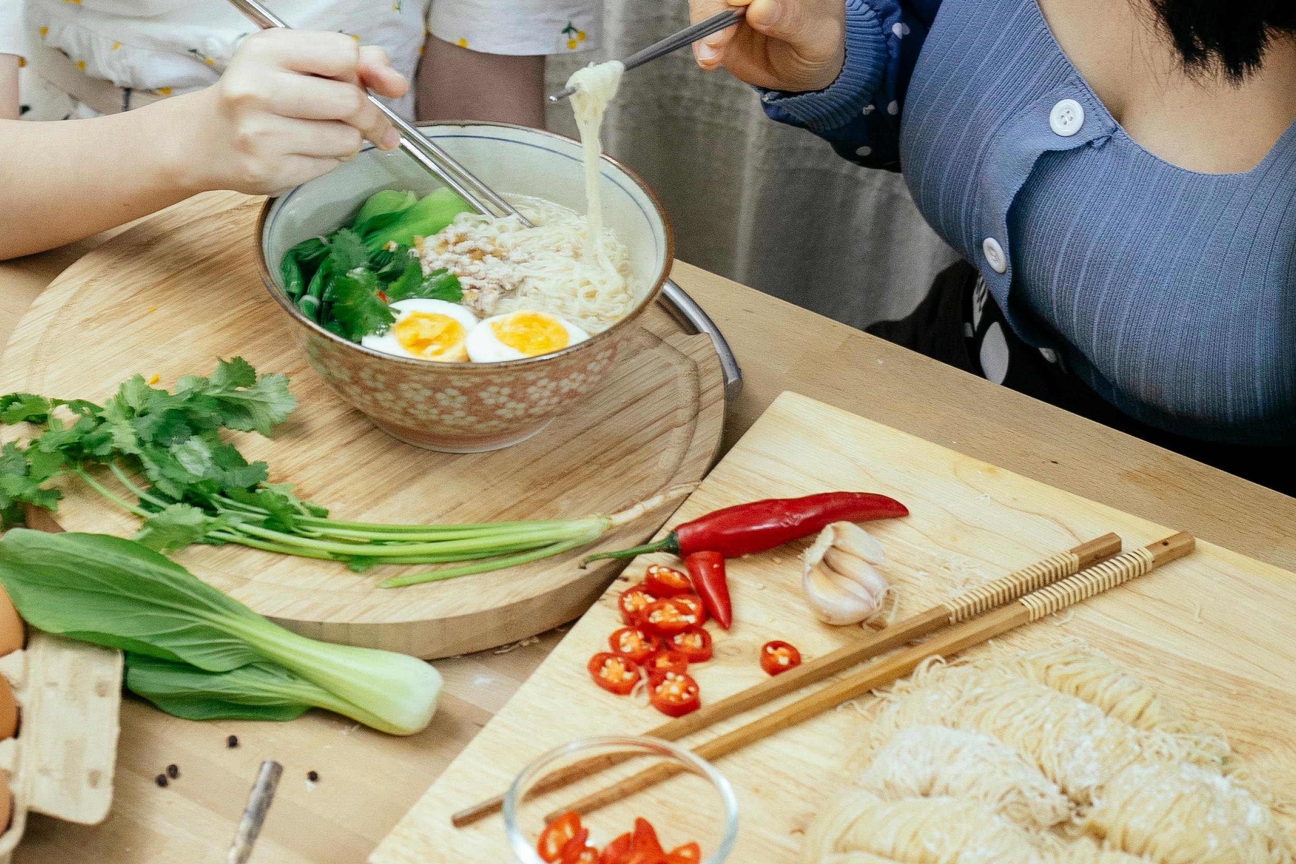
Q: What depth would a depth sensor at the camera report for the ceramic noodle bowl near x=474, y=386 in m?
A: The distance from the camera to the ceramic noodle bowl near x=474, y=386 is 1.46 m.
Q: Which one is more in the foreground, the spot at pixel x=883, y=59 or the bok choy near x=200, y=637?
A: From the camera's viewpoint, the closer of the spot at pixel x=883, y=59 and the bok choy near x=200, y=637 is the bok choy near x=200, y=637.
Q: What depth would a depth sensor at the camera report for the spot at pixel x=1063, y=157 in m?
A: The spot at pixel x=1063, y=157 is at a depth of 1.67 m.
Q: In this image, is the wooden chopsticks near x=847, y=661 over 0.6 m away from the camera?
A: yep
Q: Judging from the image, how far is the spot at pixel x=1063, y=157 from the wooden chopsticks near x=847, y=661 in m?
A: The Euclidean distance from the spot at pixel x=1063, y=157 to the wooden chopsticks near x=847, y=661 measures 0.33 m.
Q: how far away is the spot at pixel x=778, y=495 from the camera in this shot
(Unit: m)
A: The depth of the spot at pixel x=778, y=495 is 1.48 m.
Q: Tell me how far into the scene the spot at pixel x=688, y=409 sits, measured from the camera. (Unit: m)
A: From the viewpoint of this photo, the spot at pixel x=688, y=409 is 1.56 m away.
